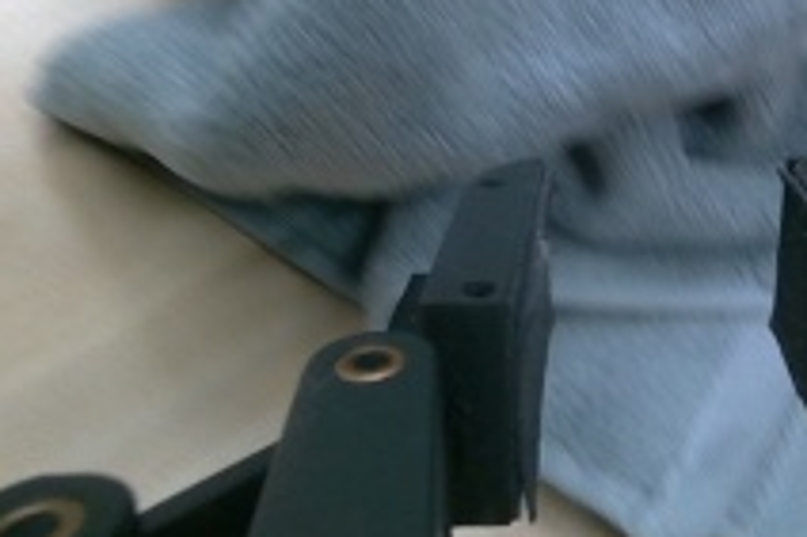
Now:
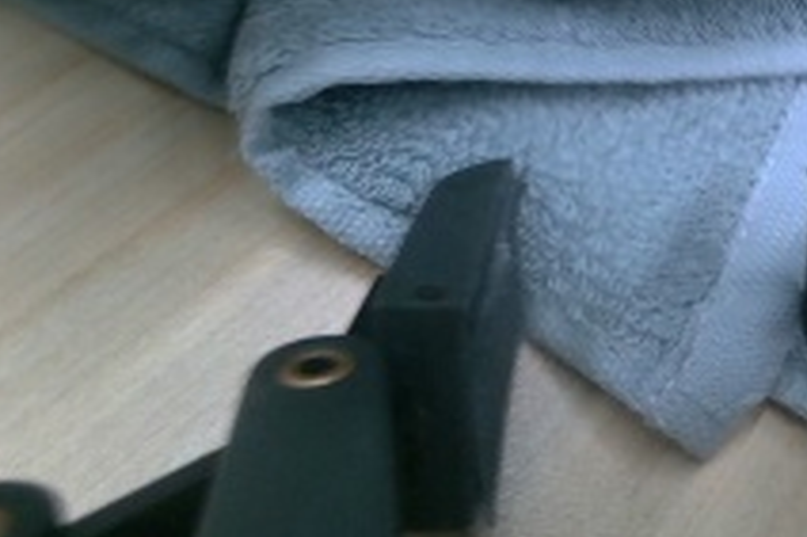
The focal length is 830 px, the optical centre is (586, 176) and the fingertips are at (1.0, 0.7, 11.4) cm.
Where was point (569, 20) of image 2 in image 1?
[593, 263]
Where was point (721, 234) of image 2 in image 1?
[686, 418]
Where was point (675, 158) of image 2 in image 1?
[657, 366]
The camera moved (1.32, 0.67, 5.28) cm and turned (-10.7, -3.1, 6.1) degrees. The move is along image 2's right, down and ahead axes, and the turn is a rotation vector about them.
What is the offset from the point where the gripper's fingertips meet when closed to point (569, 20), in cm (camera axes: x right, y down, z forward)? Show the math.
In image 1: (593, 263)
Lens distortion: small
Without the rotation = (593, 263) rotated by (10.7, 3.1, -6.1) degrees = (639, 104)
Disparity in y = 104 − 20 = 84 px
Pixels from centre = 104 − 176 = -72 px
Depth = (focal length × move down − pixels from centre × move ahead) ÷ disparity = (830 × 0.67 − (-72) × 5.28) ÷ 84 = (556.1 − (-380.16)) ÷ 84 = 936.26 ÷ 84 = 11.1 cm
Right of the camera = (x − centre x) × depth ÷ focal length = (569 − 586) × 11.1 ÷ 830 = -0.2 cm
Down from the camera = (y − centre y) × depth ÷ focal length = (20 − 176) × 11.1 ÷ 830 = -2.1 cm
From the fingertips = (right, down, depth) − fingertips = (-0.2, -2.1, 11.1) − (1.0, 0.7, 11.4) = (-1.2, -2.8, -0.3) cm
Between the fingers? no
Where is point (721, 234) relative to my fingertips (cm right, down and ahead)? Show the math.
In image 1: (686, 418)
Lens distortion: small
Without the rotation = (686, 418) rotated by (10.7, 3.1, -6.1) degrees = (744, 244)
Disparity in x = 744 − 721 = 23 px
Pixels from centre = 744 − 586 = 158 px
Depth = (focal length × move right − pixels from centre × move ahead) ÷ disparity = (830 × 1.32 − 158 × 5.28) ÷ 23 = (1095.6 − 834.24) ÷ 23 = 261.36 ÷ 23 = 11.4 cm
Right of the camera = (x − centre x) × depth ÷ focal length = (721 − 586) × 11.4 ÷ 830 = 1.9 cm
Down from the camera = (y − centre y) × depth ÷ focal length = (234 − 176) × 11.4 ÷ 830 = 0.8 cm
From the fingertips = (right, down, depth) − fingertips = (1.9, 0.8, 11.4) − (1.0, 0.7, 11.4) = (0.9, 0.1, 0.0) cm
Between the fingers? yes
